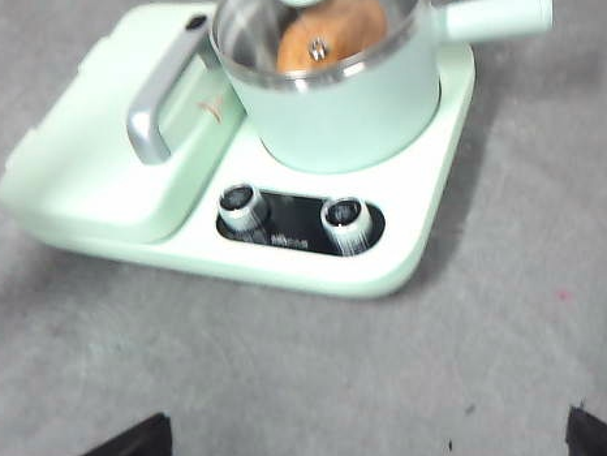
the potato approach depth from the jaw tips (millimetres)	333
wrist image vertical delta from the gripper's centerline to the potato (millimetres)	90 up
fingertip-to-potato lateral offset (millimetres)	26 to the left
